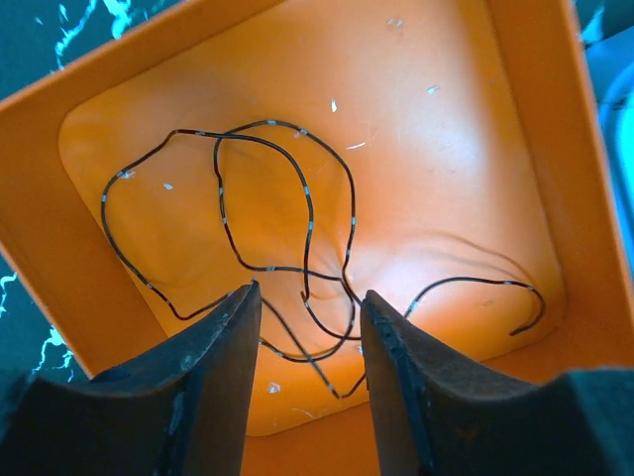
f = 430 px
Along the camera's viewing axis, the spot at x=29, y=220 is 150 mm out.
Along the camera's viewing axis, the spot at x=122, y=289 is 189 mm out.
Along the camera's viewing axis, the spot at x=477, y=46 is 165 mm out.
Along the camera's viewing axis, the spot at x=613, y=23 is 164 mm out.
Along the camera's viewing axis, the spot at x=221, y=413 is 88 mm out.
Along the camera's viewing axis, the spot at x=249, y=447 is 223 mm out.
